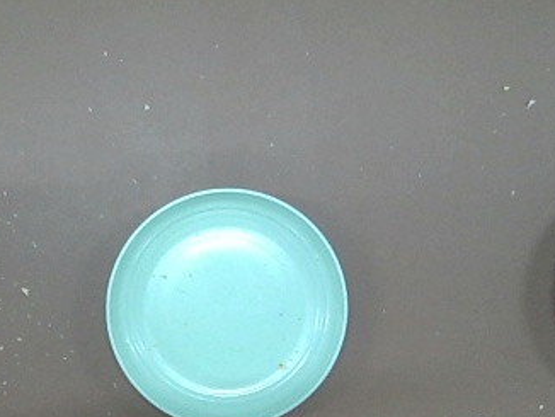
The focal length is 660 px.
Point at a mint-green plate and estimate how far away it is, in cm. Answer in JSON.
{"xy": [225, 293], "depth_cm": 55.9}
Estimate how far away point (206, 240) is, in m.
0.56
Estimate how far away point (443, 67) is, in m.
0.55
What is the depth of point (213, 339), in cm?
56.2
